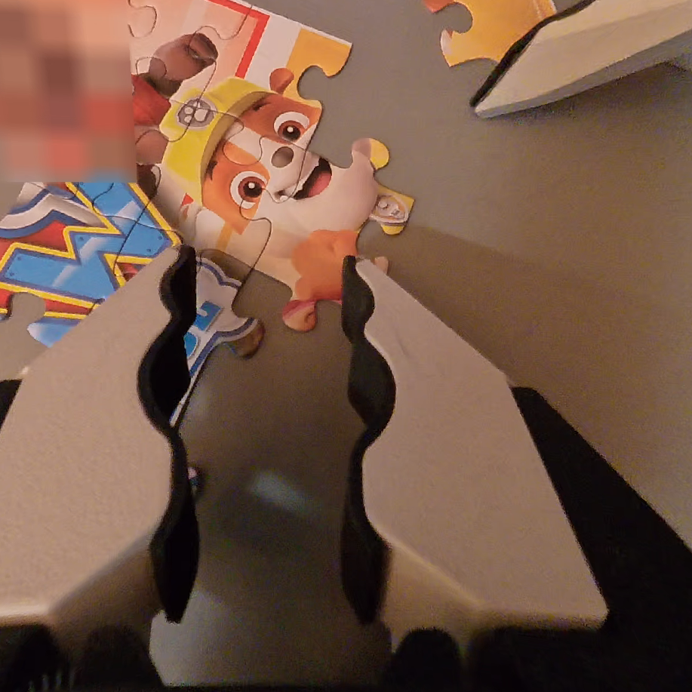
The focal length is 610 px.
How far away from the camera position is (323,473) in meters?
0.151

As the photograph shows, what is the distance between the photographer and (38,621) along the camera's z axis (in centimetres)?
6.1

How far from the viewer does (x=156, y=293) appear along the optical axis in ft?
0.366

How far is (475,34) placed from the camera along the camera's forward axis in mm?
188

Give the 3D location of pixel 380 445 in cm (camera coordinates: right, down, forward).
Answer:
(0.4, 1.3, 8.5)

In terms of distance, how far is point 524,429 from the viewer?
3.56 inches

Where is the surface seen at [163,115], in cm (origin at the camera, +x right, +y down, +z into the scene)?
(-5.3, -6.6, 16.5)

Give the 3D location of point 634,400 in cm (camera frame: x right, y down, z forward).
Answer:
(7.4, 1.3, 16.9)

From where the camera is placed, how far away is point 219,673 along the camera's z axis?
0.137 meters

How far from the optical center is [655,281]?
7.00 inches

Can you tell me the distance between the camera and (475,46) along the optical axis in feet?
0.613

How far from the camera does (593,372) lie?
0.169 meters
